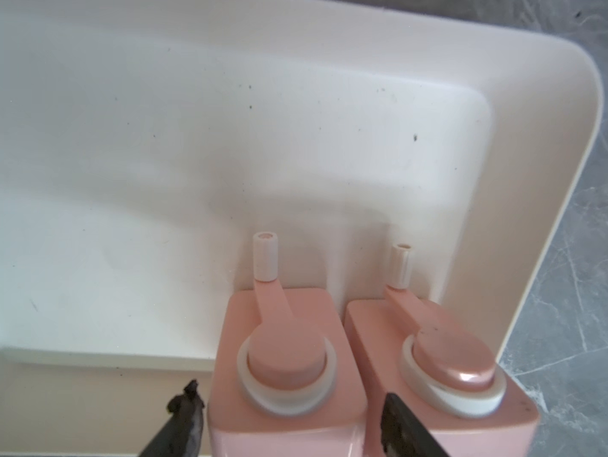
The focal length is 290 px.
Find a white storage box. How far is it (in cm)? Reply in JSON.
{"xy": [112, 133], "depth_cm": 12.9}
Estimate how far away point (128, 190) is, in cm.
13.7
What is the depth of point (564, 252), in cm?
16.6
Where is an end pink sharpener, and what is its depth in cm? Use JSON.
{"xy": [288, 398], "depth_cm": 8.9}
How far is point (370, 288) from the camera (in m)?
0.16
